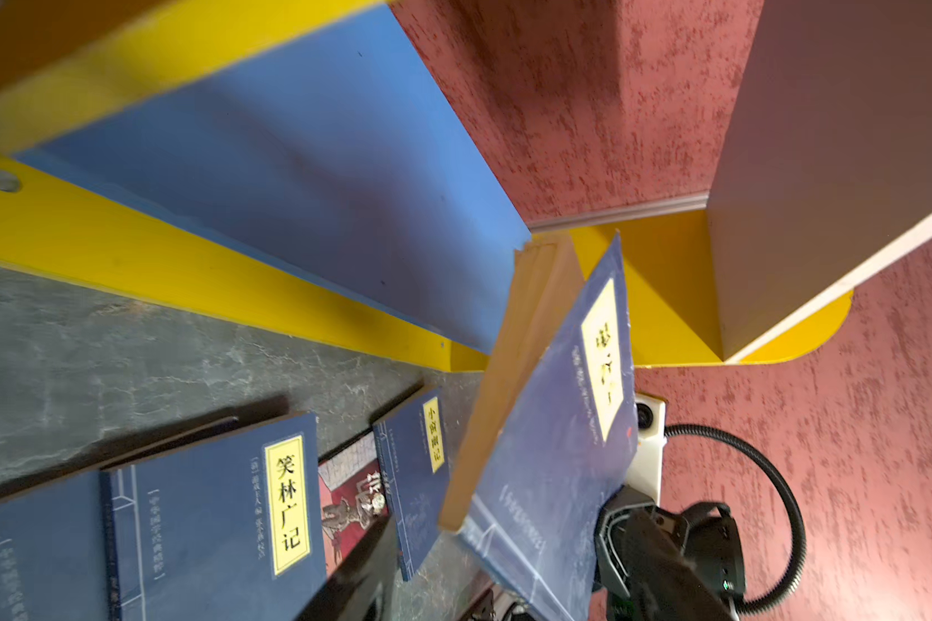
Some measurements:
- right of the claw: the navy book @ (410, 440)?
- no
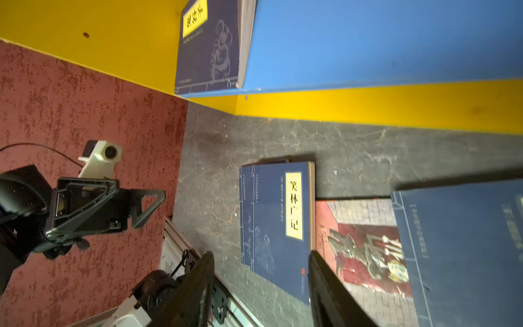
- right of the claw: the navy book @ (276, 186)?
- yes
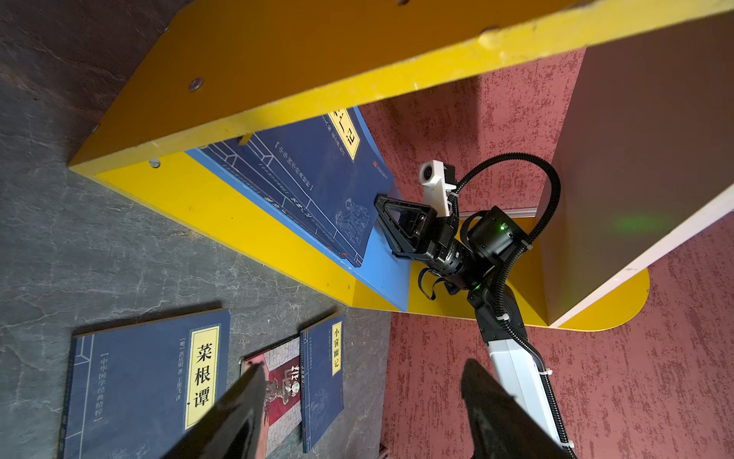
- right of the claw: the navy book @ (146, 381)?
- no
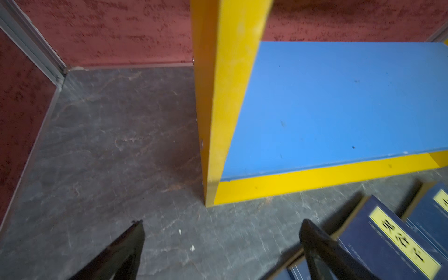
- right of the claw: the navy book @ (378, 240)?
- yes
